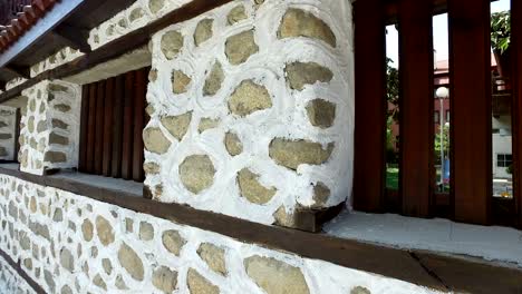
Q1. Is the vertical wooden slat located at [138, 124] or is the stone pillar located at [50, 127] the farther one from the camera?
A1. The stone pillar, I'd say.

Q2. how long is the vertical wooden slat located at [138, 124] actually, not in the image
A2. Looks like 0.79 m.

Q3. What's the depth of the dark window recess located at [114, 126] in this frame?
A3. Roughly 3.61 m from the viewpoint.

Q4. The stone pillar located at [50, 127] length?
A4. 0.81 m end to end.

